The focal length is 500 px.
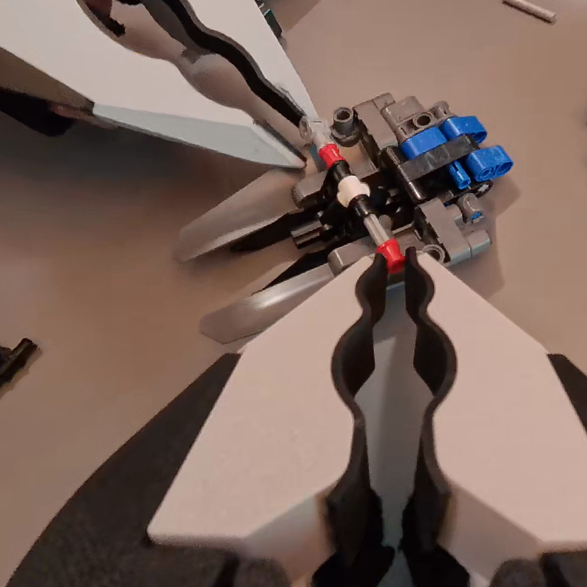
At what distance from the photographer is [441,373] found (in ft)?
0.313

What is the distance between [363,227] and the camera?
6.20 inches

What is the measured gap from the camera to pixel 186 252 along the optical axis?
0.645 feet

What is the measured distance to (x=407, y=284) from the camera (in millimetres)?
123

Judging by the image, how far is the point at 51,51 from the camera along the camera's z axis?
0.510 feet

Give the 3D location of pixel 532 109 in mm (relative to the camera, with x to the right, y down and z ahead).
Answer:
(91, -70, 175)

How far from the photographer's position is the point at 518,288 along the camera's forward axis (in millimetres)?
154

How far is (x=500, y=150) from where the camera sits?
0.525ft

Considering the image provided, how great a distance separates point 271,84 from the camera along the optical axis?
16.8 cm

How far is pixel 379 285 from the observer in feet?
0.407
